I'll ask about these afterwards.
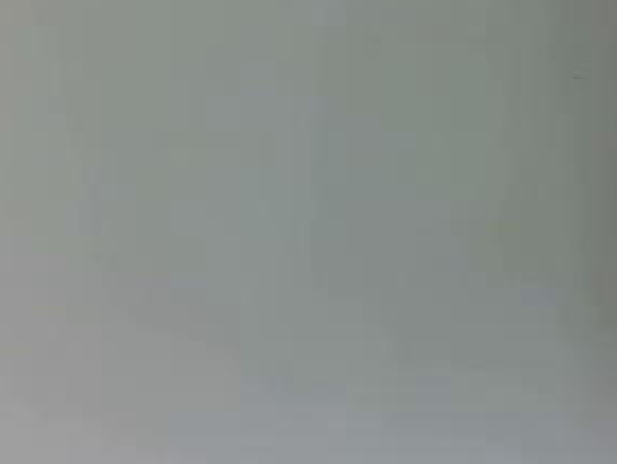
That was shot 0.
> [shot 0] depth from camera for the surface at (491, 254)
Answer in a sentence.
Looking through the camera, the surface at (491, 254) is about 36.7 centimeters away.
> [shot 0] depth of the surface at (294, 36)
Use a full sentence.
The distance between the camera and the surface at (294, 36) comes out to 34.3 centimeters.
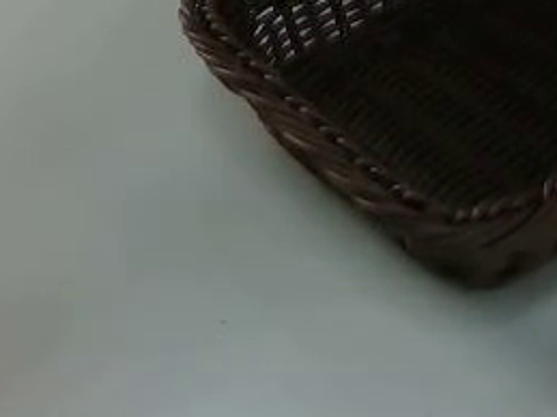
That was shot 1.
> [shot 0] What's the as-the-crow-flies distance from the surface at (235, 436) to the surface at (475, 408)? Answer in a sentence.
A string stretched from the surface at (235, 436) to the surface at (475, 408) would measure 6.8 centimeters.
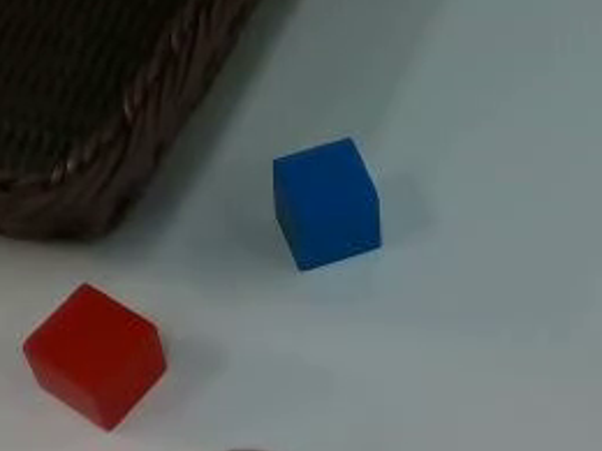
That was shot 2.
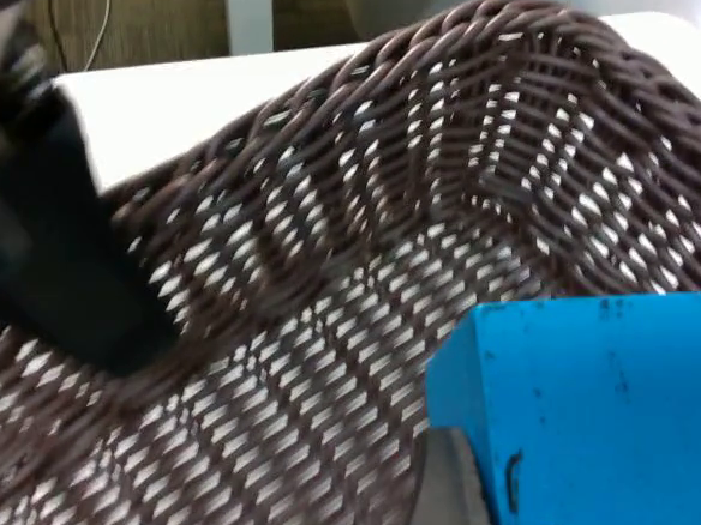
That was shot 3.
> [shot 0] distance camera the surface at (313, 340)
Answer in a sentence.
The surface at (313, 340) appears at a camera distance of 34.8 centimeters.
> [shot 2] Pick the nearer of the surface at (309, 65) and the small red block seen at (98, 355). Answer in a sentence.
Looking at the surface at (309, 65) and the small red block seen at (98, 355), what sits nearer the lens is the small red block seen at (98, 355).
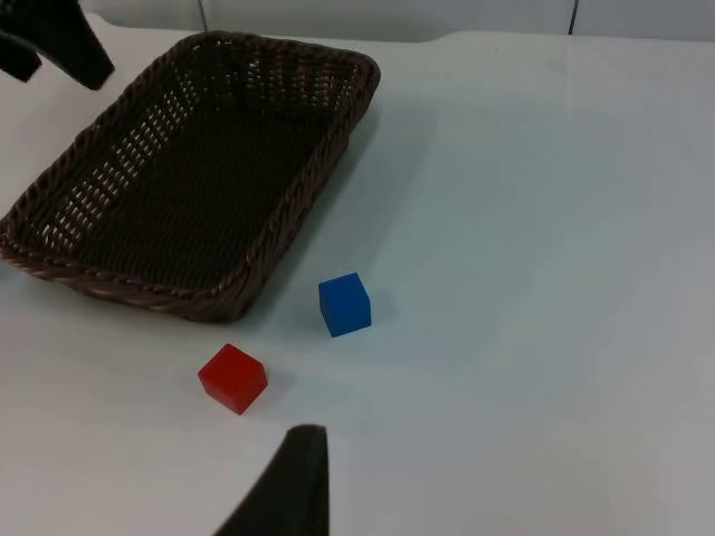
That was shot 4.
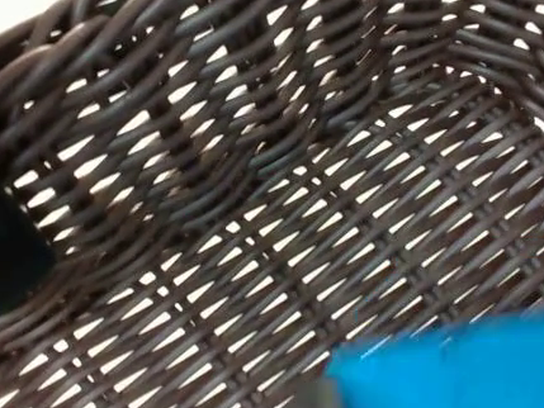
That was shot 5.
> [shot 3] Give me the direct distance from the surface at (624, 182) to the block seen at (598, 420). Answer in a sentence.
Measured point to point, the surface at (624, 182) and the block seen at (598, 420) are 14.6 centimeters apart.
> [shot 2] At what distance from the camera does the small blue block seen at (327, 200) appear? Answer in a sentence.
Seen from the camera, the small blue block seen at (327, 200) lies at a depth of 46.3 centimeters.
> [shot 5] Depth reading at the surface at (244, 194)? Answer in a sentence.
Along the camera's viewing axis, the surface at (244, 194) is 19.6 centimeters out.
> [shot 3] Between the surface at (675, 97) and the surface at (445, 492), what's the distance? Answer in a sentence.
The vector from the surface at (675, 97) to the surface at (445, 492) has a length of 16.2 centimeters.
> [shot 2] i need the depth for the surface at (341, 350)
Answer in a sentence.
Measured from the camera, the surface at (341, 350) is 46.1 centimeters away.
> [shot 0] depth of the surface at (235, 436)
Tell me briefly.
The depth of the surface at (235, 436) is 34.1 centimeters.
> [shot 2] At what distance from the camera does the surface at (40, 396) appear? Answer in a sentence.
In camera coordinates, the surface at (40, 396) has a depth of 45.8 centimeters.
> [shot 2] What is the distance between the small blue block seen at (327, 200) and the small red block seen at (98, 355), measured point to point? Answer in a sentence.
As the crow flies, the small blue block seen at (327, 200) to the small red block seen at (98, 355) is 9.0 centimeters.
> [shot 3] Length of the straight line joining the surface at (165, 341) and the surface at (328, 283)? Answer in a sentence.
The distance separating the surface at (165, 341) and the surface at (328, 283) is roughly 6.2 centimeters.
